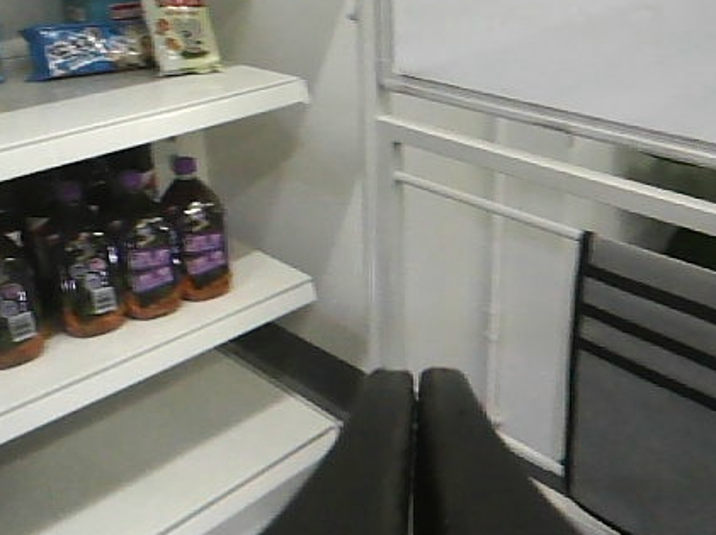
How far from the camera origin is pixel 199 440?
1356 millimetres

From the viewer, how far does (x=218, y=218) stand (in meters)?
1.19

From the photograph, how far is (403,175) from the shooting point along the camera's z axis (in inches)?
34.63

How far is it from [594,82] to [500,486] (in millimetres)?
617

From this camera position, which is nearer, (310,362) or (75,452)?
(75,452)

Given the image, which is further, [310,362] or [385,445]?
[310,362]

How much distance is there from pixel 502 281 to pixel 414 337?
10.02 inches

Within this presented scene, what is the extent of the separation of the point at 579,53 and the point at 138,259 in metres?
0.68

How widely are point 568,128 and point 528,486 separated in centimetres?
63.4

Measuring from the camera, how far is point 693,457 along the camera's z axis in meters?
0.70

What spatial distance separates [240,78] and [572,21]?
611 millimetres

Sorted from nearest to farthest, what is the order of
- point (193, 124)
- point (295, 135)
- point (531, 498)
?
point (531, 498) < point (193, 124) < point (295, 135)

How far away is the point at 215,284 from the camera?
1209 millimetres

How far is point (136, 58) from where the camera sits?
1217mm

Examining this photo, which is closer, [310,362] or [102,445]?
[102,445]

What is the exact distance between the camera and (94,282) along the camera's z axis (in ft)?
3.65

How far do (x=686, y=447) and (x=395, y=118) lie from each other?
1.352 ft

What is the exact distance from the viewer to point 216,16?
1.54m

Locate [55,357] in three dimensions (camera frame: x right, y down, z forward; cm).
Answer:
(-37.8, 11.2, 110.2)

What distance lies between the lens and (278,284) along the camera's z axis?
125.4cm

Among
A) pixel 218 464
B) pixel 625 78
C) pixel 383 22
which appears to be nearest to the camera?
pixel 625 78

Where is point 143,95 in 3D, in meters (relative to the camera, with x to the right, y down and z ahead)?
(-0.271, -0.219, 1.085)

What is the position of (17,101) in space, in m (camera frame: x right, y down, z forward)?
(-0.419, -0.208, 1.072)
